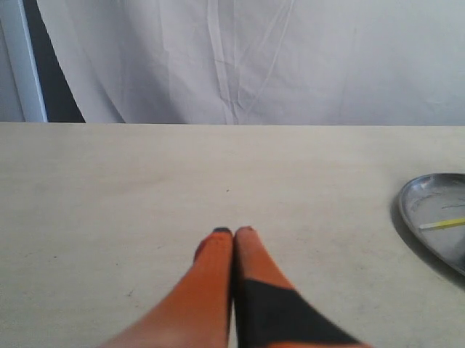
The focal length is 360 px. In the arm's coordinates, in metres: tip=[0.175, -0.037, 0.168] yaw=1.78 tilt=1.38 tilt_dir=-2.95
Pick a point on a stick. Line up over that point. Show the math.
Stick: at (450, 224)
Spot straight below the gripper: below the picture
Error right in the picture ≈ 0.283 m
Error up in the picture ≈ 0.256 m
Picture right, in the arm's axes = (cos(yaw), sin(yaw)) = (cos(1.78), sin(1.78)) = (-0.208, 0.978)
Picture up, in the arm's axes = (-sin(yaw), cos(yaw)) = (-0.978, -0.208)
Move = error right * picture right + error up * picture up = 0.283 * (-0.208, 0.978) + 0.256 * (-0.978, -0.208) = (-0.309, 0.224) m
New position = tip + move = (0.175, -0.037) + (-0.309, 0.224) = (-0.134, 0.187) m
Length of the move = sqrt((-0.309)^2 + 0.224^2) = 0.382 m
Lined up before moving (within 0.02 m)? 0.382 >= 0.02, so no
